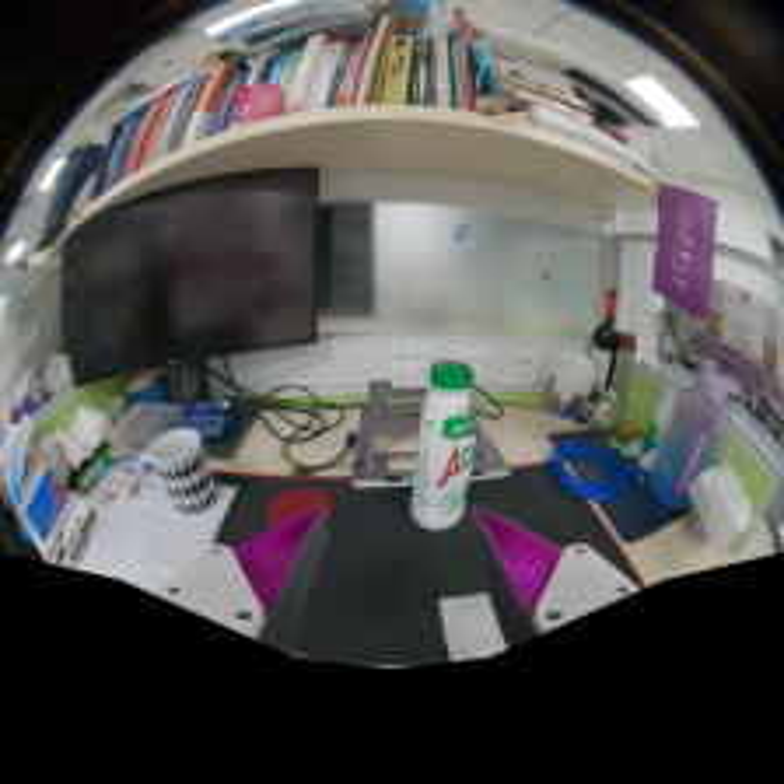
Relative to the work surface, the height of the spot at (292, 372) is 8.5 centimeters.
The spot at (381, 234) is 35.0 centimeters above the work surface.
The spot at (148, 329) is 23.3 centimeters above the work surface.
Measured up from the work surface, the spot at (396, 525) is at 0.0 centimeters.
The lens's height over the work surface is 29.6 centimeters.
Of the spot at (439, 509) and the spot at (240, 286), the spot at (439, 509) is lower.
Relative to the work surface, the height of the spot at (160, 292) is 29.2 centimeters.
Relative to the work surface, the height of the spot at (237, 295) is 25.9 centimeters.
